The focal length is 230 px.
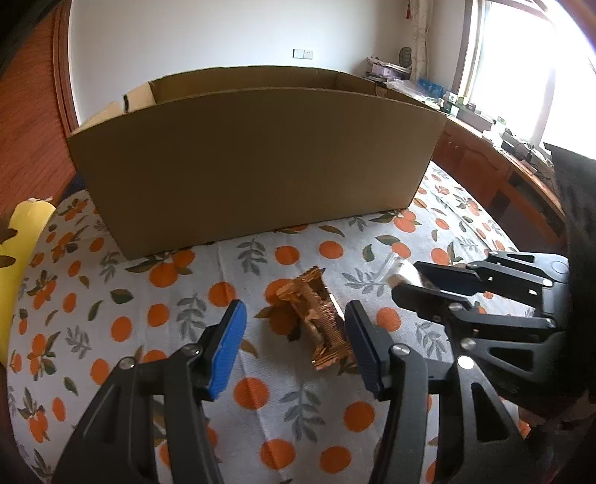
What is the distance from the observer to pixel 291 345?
13.7 centimetres

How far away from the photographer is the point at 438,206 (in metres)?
0.262

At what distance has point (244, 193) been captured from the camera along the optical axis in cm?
15.8

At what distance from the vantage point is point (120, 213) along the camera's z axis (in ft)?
0.417

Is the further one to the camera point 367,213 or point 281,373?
point 367,213

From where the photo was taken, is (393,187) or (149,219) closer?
(149,219)

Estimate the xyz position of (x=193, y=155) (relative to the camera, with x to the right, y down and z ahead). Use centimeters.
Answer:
(-6.2, -5.5, 12.0)

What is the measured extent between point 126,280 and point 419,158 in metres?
0.286

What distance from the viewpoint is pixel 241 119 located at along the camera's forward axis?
114 mm

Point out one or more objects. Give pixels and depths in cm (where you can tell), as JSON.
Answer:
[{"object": "gold-brown foil snack", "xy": [317, 319], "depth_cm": 13.1}, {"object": "open cardboard box", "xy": [253, 156], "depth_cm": 13.7}, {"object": "wooden sideboard", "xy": [495, 164]}, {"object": "yellow plush cushion", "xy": [18, 253]}, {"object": "orange-print tablecloth", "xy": [178, 298], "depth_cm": 14.9}]

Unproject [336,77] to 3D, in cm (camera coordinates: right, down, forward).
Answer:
(6.6, -27.7, 29.6)

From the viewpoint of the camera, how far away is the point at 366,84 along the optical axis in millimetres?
245

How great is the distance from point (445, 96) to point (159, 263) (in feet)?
6.561

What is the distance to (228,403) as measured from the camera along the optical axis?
0.107 metres

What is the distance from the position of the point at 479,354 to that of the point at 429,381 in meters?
0.034

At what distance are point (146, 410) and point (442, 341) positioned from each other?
18.9 cm

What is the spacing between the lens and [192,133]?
0.359 ft

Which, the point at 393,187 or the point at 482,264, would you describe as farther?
the point at 393,187
